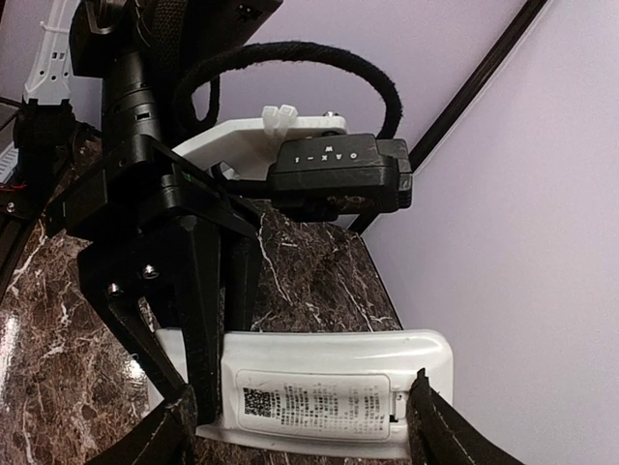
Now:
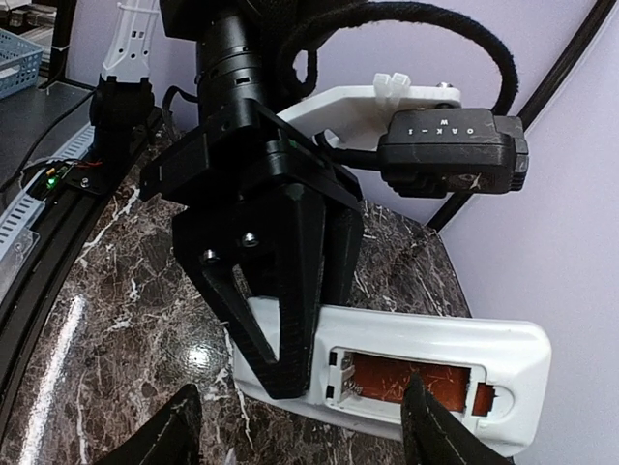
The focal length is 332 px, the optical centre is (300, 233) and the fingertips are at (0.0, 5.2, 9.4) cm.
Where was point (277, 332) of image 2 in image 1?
[184, 360]
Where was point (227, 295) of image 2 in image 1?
[134, 328]
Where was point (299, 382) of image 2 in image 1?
[211, 407]
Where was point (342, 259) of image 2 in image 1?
[242, 286]
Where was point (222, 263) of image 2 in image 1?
[127, 295]
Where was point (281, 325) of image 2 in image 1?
[187, 353]
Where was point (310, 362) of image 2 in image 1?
[220, 387]
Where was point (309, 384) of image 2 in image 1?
[222, 408]
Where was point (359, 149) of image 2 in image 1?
[251, 179]
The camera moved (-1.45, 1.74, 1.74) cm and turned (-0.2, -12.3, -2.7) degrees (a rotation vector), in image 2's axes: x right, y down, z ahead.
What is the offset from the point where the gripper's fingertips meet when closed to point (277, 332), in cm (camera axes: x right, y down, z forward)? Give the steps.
Same point in image 1: (184, 360)
Lens distortion: too large to triangulate
Depth ≈ 12.8 cm
Right of the camera = (x - centre x) · depth / focal length = (277 - 300) · 12.8 / 332 = -0.9 cm
Down from the camera = (y - centre y) · depth / focal length = (332 - 233) · 12.8 / 332 = 3.8 cm
From the fingertips = (right, down, depth) - fingertips = (-0.9, 3.8, 12.8) - (0.0, 5.2, 9.4) = (-0.9, -1.4, 3.4) cm
Between the fingers? no
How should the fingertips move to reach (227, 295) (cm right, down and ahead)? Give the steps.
Same point in image 1: (134, 328)
Lens distortion: too large to triangulate
Depth ≈ 13.1 cm
Right of the camera = (x - centre x) · depth / focal length = (227 - 300) · 13.1 / 332 = -2.9 cm
Down from the camera = (y - centre y) · depth / focal length = (295 - 233) · 13.1 / 332 = 2.4 cm
From the fingertips = (right, down, depth) - fingertips = (-2.9, 2.4, 13.1) - (0.0, 5.2, 9.4) = (-2.9, -2.8, 3.7) cm
Between the fingers? no
